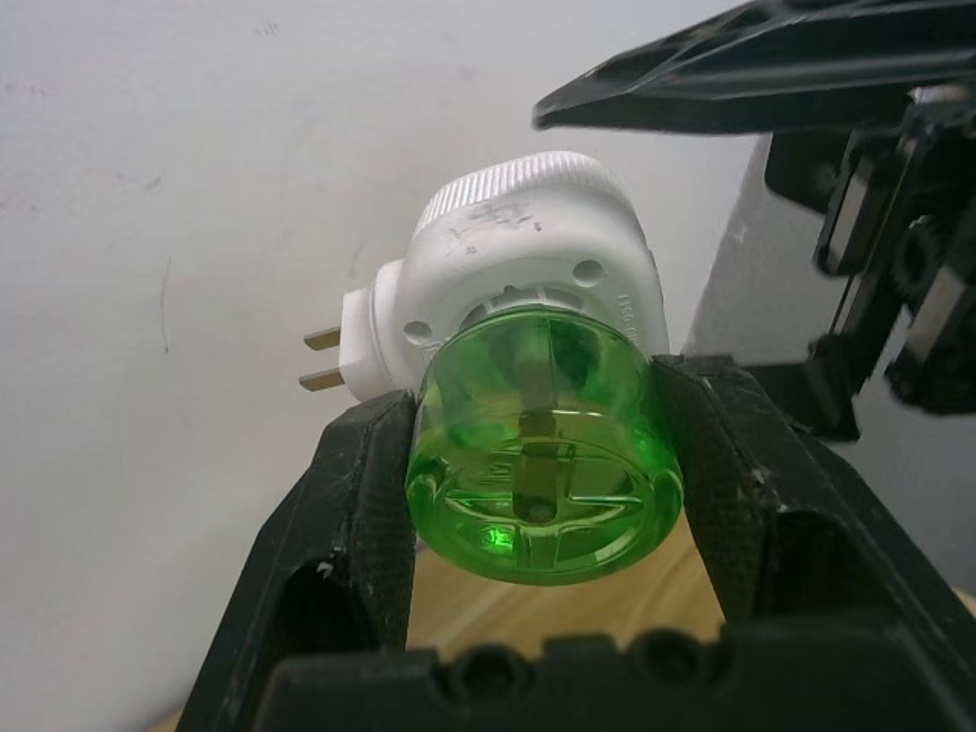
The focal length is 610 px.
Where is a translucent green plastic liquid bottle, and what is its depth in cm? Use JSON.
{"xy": [543, 476], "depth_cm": 8.6}
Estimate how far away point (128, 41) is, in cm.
13.9
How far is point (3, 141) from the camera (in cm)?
12.8
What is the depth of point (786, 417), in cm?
7.4
